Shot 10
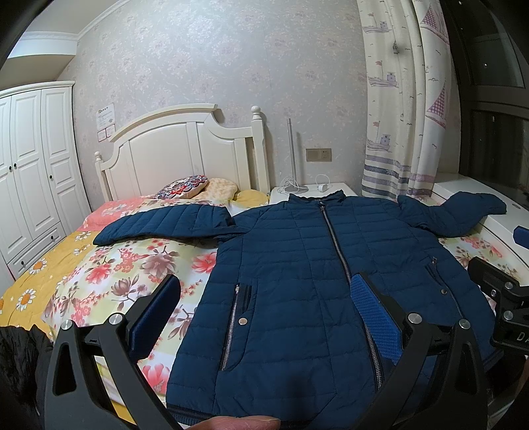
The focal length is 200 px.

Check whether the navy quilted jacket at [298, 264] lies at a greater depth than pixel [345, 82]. No
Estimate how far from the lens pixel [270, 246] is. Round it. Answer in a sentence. The distance from the camera to pixel [270, 246] comes out to 0.48m.
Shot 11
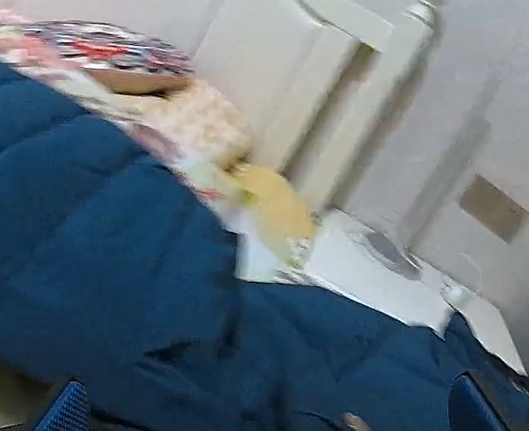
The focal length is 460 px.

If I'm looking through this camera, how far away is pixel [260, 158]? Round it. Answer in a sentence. In this image, the depth of pixel [260, 158] is roughly 1.06m.
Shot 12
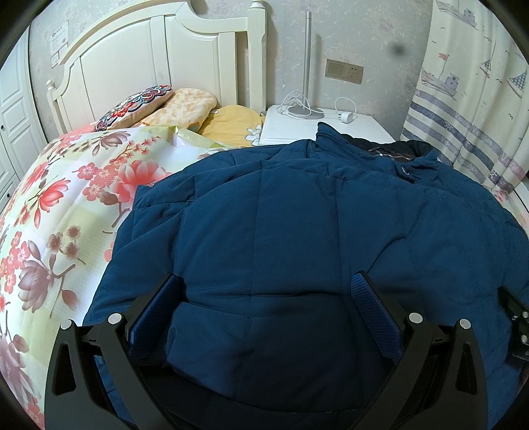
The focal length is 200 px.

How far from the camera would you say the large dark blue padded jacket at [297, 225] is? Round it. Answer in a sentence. The depth of the large dark blue padded jacket at [297, 225] is 0.11m.
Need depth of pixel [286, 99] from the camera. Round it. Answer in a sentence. Pixel [286, 99] appears at a camera distance of 0.82m.
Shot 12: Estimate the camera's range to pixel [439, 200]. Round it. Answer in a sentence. The depth at pixel [439, 200] is 0.13m.
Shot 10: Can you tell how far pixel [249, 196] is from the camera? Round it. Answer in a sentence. Seen from the camera, pixel [249, 196] lies at a depth of 1.27m.
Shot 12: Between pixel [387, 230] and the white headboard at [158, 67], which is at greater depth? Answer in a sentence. Between the white headboard at [158, 67] and pixel [387, 230], the one that lies farther from the camera is the white headboard at [158, 67].
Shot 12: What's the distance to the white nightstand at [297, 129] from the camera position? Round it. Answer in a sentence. The white nightstand at [297, 129] sits 0.65m from the camera.
